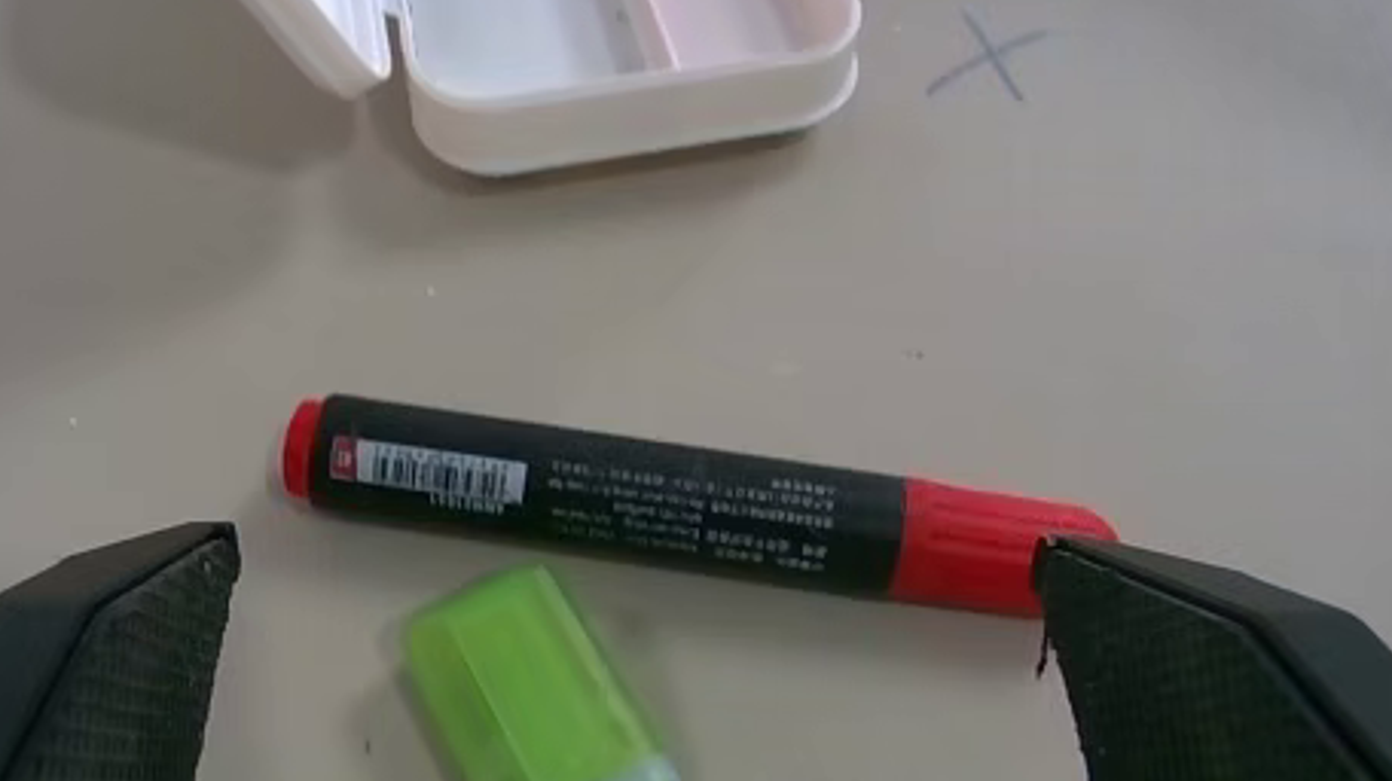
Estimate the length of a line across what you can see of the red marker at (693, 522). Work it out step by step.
Actual size ≈ 1.6 cm
Opposite edges: (687, 568), (704, 450)
Size in the image = √((704 − 687)² + (568 − 450)²) = 119 px
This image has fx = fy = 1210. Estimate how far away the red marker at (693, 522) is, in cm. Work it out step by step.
Distance = focal length × actual size / size in the image = 1210 × 1.6 / 119 = 16.3 cm
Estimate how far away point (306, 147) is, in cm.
21.1
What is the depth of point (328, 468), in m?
0.165
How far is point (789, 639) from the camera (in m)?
0.162
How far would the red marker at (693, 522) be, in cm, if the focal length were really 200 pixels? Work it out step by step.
Distance = focal length × actual size / size in the image = 200 × 1.6 / 119 = 2.7 cm
